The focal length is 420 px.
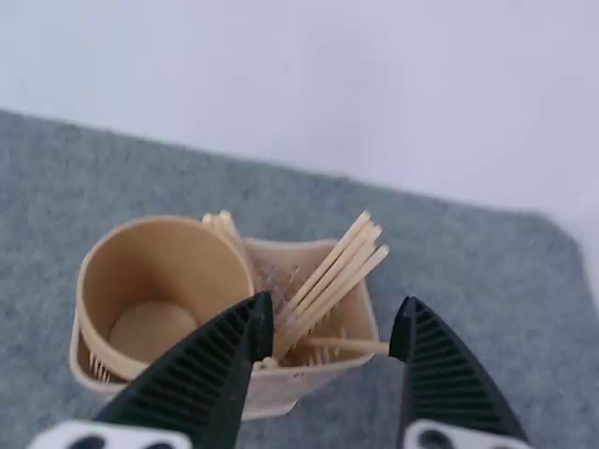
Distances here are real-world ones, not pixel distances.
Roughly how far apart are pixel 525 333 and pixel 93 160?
484 millimetres

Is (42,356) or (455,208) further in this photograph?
(455,208)

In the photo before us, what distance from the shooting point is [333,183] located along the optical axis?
0.504 m

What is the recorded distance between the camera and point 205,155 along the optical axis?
1.574 feet

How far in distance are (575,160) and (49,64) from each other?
592mm

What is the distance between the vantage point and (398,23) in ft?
1.269

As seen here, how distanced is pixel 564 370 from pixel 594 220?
20.2 cm

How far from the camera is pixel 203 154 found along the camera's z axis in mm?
480

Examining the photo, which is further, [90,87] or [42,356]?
[90,87]

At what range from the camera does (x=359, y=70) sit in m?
0.425

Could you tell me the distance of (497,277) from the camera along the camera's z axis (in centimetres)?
48.2

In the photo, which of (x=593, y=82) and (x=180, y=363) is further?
(x=593, y=82)

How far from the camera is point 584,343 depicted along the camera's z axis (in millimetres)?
457

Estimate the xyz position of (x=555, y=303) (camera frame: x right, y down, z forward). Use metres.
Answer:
(0.293, 0.094, 0.480)

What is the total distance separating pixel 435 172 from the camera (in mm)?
531

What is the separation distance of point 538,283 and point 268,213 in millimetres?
320

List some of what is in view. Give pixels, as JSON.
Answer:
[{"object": "basket", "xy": [309, 388]}, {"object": "stacked cups", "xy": [159, 282]}]

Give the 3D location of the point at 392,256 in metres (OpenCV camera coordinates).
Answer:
(0.108, 0.040, 0.465)
